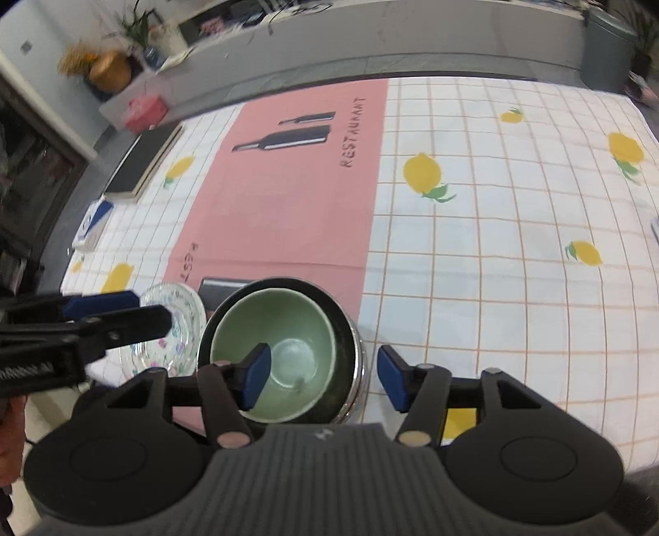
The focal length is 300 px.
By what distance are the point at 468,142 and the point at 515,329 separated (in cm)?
25.0

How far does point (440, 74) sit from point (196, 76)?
4.474 feet

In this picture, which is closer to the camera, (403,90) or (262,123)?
(403,90)

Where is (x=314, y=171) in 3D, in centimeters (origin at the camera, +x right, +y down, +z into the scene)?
(-1.4, -14.5, 40.4)

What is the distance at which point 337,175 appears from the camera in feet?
1.275

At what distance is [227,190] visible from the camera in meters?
0.444

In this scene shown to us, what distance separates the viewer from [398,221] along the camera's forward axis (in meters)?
0.334

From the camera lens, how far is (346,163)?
393 mm

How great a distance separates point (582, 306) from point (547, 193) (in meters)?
0.141

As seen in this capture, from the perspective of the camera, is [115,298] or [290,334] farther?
[290,334]

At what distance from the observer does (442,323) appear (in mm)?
274

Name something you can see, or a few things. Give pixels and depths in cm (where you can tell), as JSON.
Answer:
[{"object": "checked tablecloth", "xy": [494, 248], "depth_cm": 28.6}, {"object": "blue-and-white box", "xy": [93, 224], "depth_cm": 52.0}, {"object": "pale green bowl", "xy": [279, 330], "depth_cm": 24.0}, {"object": "black bowl", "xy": [345, 330], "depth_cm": 20.4}, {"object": "clear glass plate", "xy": [176, 304]}, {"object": "black notebook", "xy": [144, 160], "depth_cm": 55.4}]

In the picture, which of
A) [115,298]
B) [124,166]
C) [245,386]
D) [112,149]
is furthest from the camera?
[112,149]

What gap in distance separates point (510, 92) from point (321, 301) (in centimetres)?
46.9

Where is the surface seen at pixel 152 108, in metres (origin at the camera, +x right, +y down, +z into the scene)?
(-1.126, -1.102, 1.560)

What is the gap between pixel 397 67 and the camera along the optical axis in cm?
112.6

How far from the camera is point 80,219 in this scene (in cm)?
152.3

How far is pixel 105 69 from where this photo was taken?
1.343 meters
